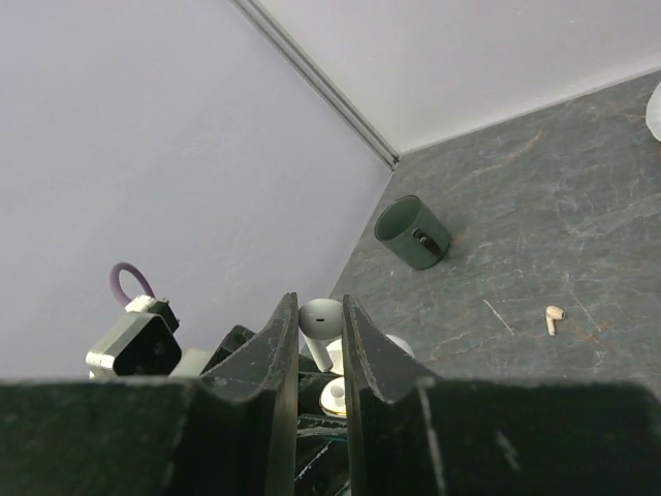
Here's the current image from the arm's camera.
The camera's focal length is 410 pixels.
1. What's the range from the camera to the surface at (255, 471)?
Looks like 5.7 centimetres.
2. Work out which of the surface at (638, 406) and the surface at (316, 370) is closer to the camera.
the surface at (638, 406)
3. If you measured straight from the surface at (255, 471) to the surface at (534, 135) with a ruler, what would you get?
Around 70.9 centimetres.
